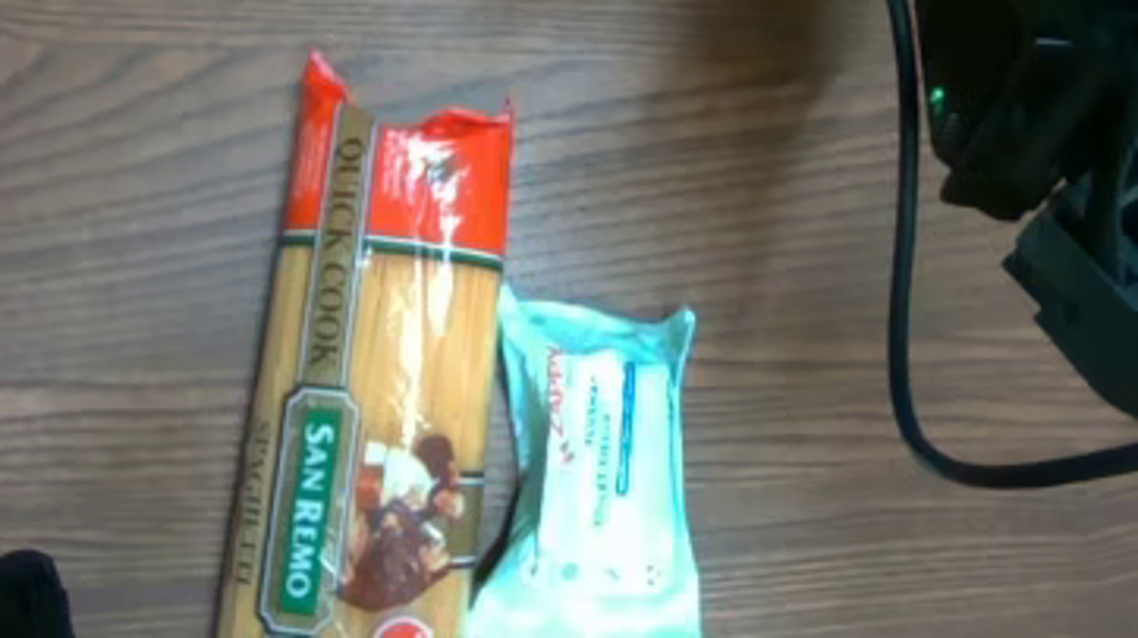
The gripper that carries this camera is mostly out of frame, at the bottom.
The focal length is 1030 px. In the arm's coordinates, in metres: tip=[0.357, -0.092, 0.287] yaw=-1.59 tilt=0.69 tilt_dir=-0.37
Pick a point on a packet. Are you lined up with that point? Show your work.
Packet: pixel (589, 589)
Going straight down, the gripper lands at: (374, 485)
Offset right in the picture ≈ 0.076 m
Offset up in the picture ≈ -0.036 m
Picture right, in the arm's axes = (cos(yaw), sin(yaw)) = (cos(-1.59), sin(-1.59)) = (-0.019, -1.000)
Picture up, in the arm's axes = (-sin(yaw), cos(yaw)) = (1.000, -0.019)
Move = offset right × picture right + offset up × picture up = 0.076 × (-0.019, -1.000) + (-0.036) × (1.000, -0.019) = (-0.037, -0.075) m
Target = tip + move = (0.357, -0.092) + (-0.037, -0.075) = (0.320, -0.167) m
Length of the move = √((-0.037)² + (-0.075)²) = 0.084 m
Lined up (within 0.02 m)? 0.084 ≥ 0.02, so no
